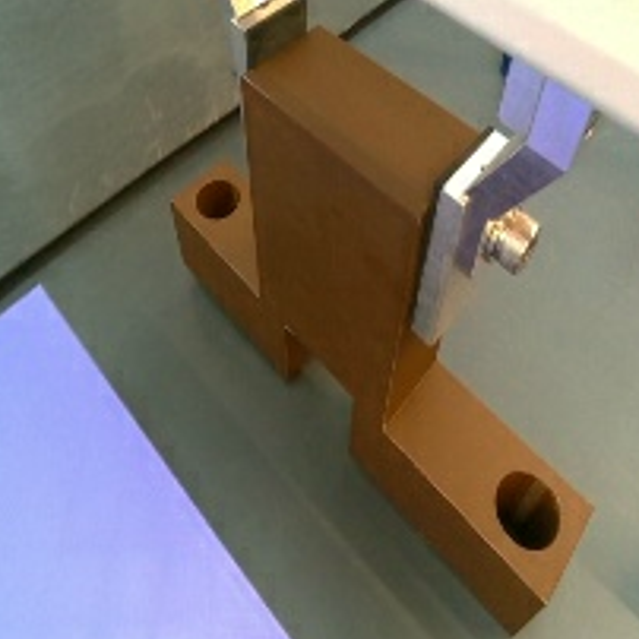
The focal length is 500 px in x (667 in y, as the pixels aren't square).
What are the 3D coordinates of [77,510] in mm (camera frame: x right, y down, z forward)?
(-63, 37, 127)

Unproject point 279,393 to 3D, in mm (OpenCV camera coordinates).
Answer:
(-17, 23, 209)

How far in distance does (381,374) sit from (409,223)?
5.0 centimetres

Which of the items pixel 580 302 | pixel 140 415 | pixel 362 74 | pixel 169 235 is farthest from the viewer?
pixel 169 235

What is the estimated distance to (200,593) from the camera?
0.117 metres

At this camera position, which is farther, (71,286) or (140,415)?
(71,286)

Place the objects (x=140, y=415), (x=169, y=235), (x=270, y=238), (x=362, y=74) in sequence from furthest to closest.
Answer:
1. (x=169, y=235)
2. (x=140, y=415)
3. (x=270, y=238)
4. (x=362, y=74)

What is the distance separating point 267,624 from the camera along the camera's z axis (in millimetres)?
114

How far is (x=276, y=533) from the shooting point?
0.590 feet

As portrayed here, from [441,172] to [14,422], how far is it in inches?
5.10

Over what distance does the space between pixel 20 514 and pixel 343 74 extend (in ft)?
0.421

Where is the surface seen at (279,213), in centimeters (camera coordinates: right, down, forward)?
(-1.3, -2.6, 16.3)

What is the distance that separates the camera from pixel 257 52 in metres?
0.150

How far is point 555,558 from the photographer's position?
0.160 metres

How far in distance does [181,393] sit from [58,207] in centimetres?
10.4

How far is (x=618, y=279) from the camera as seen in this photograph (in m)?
0.237

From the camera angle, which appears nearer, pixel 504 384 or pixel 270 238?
pixel 270 238

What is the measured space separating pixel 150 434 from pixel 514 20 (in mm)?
176

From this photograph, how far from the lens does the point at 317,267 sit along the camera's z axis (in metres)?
0.159

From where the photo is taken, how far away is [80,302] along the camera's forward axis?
9.25 inches

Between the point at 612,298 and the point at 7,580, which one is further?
the point at 612,298

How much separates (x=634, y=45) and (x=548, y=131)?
38 millimetres

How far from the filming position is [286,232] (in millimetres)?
165
